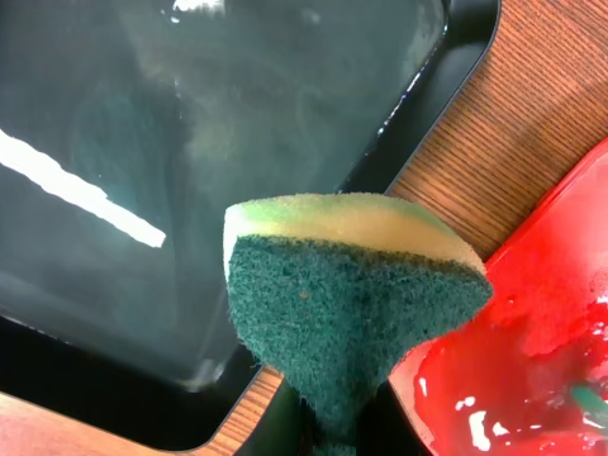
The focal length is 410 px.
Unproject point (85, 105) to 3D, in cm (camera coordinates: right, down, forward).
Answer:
(-9.7, -5.5, 19.2)

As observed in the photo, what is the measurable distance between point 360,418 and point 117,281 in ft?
0.631

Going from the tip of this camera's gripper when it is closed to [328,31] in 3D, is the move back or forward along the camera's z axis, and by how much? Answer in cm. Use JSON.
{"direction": "forward", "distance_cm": 7.7}

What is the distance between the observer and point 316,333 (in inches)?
2.65

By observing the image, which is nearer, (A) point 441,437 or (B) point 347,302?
(B) point 347,302

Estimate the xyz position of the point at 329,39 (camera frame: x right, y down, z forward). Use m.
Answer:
(0.011, -0.080, 0.174)

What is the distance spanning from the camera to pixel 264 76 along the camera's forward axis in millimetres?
181

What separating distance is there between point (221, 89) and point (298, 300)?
0.471ft

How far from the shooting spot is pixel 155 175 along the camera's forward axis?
0.667ft

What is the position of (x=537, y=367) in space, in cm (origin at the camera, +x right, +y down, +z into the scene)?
(14.1, 8.5, 23.6)

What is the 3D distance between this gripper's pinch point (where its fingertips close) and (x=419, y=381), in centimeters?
17.4

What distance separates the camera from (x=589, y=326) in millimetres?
222

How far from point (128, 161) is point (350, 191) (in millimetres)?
106

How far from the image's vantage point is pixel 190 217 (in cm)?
21.1

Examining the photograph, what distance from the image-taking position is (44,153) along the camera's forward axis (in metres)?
0.202

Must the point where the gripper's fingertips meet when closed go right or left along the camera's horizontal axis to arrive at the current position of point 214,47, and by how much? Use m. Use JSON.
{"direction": "left", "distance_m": 0.045}

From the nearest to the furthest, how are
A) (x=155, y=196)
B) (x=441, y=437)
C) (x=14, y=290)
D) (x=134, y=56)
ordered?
(x=134, y=56) → (x=155, y=196) → (x=14, y=290) → (x=441, y=437)

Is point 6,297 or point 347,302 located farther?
point 6,297

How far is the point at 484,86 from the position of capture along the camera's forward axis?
17.8 cm

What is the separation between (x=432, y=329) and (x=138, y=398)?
22.3 centimetres

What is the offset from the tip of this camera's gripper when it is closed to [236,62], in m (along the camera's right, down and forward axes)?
(-0.036, -0.105, 0.085)

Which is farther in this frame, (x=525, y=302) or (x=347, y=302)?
(x=525, y=302)

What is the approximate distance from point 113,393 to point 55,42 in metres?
0.181

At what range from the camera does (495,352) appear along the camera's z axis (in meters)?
0.233

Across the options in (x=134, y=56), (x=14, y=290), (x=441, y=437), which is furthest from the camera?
(x=441, y=437)

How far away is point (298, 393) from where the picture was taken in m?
0.072
